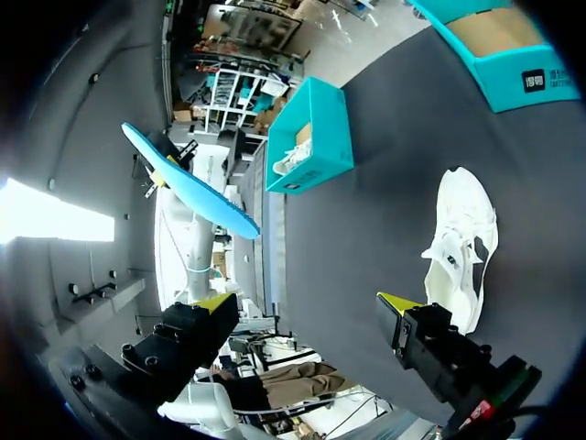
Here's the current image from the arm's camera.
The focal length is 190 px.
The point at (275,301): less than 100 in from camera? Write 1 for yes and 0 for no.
1

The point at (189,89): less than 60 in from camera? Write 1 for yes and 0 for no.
0

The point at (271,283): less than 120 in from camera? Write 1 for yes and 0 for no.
1

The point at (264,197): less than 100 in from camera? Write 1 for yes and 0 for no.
1

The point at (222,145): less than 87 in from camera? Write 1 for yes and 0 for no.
0

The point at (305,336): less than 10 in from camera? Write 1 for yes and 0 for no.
0

